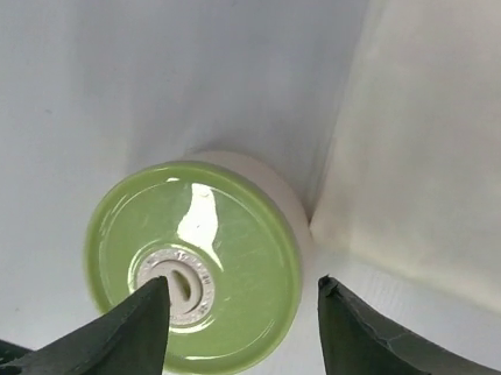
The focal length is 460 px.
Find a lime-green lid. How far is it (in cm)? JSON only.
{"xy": [190, 216], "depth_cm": 22.1}
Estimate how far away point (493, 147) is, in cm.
23.1
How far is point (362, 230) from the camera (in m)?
0.258
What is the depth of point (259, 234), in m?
0.214
